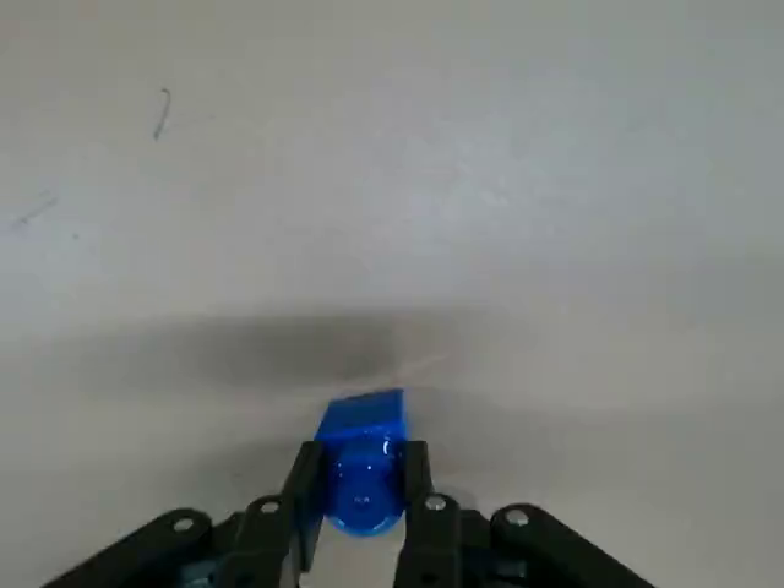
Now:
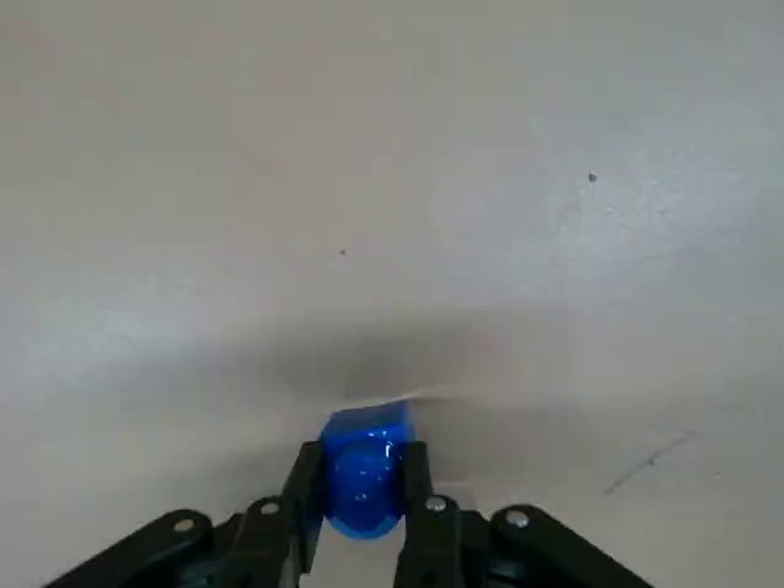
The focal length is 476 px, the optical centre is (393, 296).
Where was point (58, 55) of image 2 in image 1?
out of view
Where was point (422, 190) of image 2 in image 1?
out of view
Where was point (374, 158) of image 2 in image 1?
out of view
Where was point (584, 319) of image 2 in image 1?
out of view
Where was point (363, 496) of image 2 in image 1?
moved
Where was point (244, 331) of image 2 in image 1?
out of view
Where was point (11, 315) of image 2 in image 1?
out of view
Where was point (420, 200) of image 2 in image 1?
out of view
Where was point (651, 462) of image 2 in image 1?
[21, 218]
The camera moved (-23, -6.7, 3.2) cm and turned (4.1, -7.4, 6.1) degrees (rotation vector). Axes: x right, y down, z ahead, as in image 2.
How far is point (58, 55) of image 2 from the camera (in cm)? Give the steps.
Match in image 1: out of view, so can't triangulate
Estimated depth ≈ 21.8 cm
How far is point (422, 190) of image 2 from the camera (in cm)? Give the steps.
Match in image 1: out of view, so can't triangulate
Estimated depth ≈ 19.5 cm
